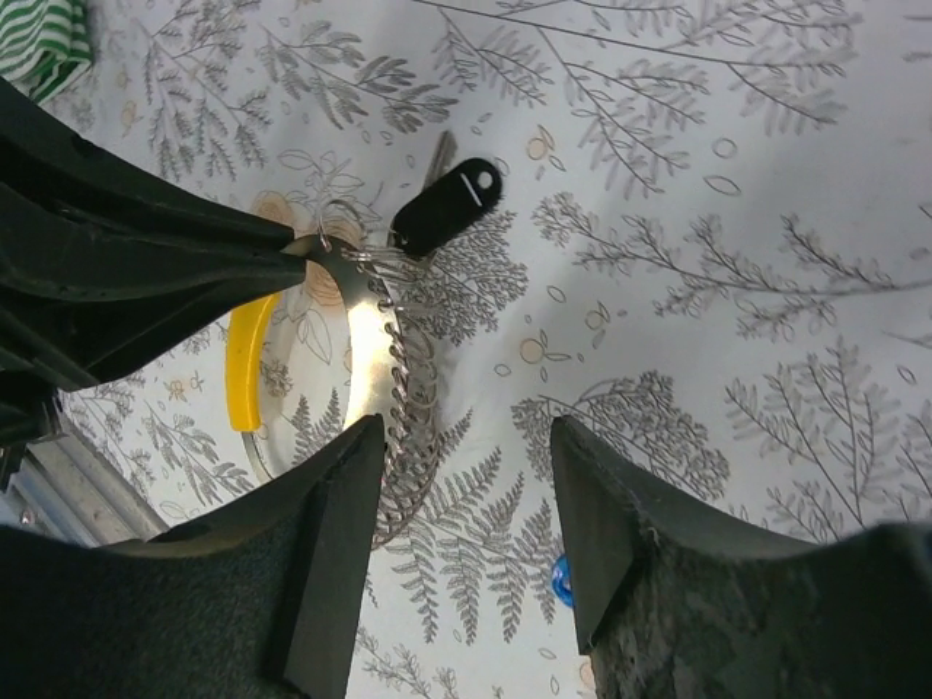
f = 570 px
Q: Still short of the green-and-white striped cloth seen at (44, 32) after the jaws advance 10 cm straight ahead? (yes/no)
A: yes
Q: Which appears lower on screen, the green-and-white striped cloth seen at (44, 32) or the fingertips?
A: the fingertips
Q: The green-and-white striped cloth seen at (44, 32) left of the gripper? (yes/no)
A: yes
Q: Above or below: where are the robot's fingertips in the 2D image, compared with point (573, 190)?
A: below
